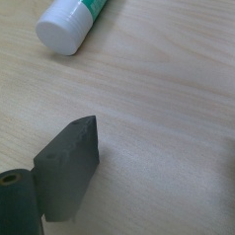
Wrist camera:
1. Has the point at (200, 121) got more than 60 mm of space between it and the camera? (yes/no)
yes
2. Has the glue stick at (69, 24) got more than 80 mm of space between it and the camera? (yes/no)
yes
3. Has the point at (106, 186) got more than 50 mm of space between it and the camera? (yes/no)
yes
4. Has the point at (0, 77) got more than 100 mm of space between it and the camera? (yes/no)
yes
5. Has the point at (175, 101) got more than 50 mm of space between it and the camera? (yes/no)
yes
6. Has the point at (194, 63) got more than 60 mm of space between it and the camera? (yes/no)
yes
